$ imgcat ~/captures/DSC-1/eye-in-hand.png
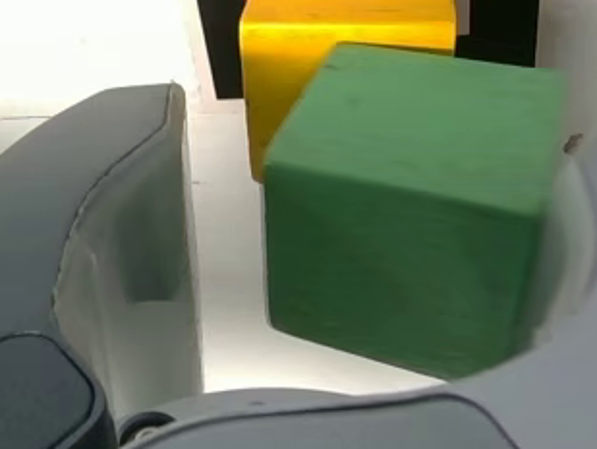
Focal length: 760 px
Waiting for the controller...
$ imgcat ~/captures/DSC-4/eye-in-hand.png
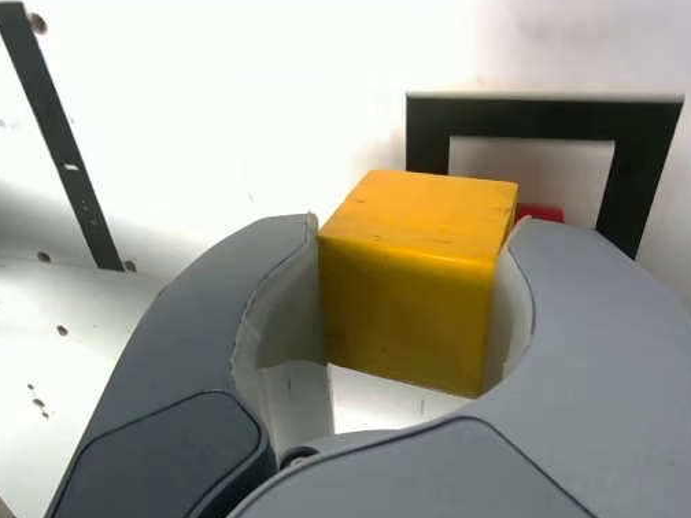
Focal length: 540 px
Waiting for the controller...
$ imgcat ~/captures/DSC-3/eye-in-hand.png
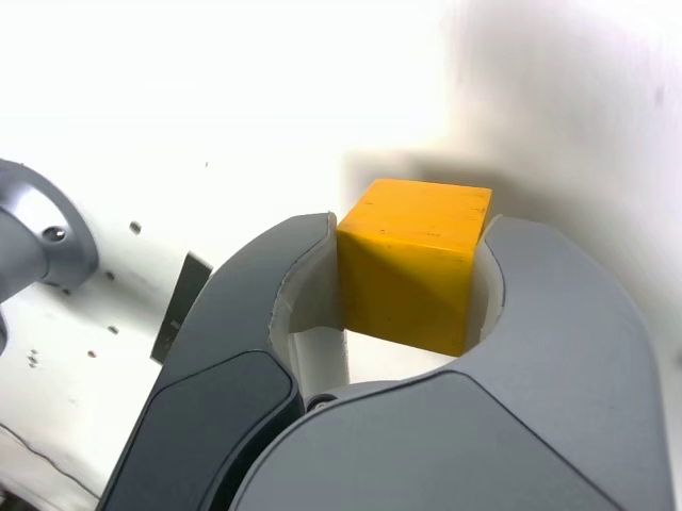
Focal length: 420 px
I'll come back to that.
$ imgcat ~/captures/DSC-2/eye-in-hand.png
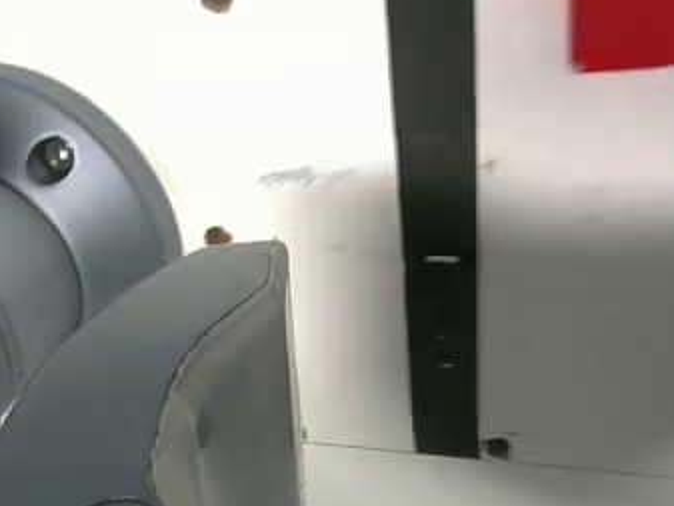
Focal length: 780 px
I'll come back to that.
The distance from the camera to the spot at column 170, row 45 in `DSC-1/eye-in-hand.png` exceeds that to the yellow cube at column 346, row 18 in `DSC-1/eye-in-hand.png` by 9.7 centimetres.
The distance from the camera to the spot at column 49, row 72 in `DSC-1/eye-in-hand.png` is 25.0 centimetres.
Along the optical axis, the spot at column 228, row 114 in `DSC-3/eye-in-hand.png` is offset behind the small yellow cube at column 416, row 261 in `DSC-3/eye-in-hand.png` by 10.1 centimetres.
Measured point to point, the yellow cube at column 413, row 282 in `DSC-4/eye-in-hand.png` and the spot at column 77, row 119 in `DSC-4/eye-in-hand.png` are 22.3 centimetres apart.
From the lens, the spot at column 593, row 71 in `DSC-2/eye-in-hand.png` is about 18.2 centimetres away.
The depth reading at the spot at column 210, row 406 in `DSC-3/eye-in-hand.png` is 6.8 centimetres.
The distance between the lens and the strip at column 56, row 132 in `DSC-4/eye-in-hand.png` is 26.9 centimetres.
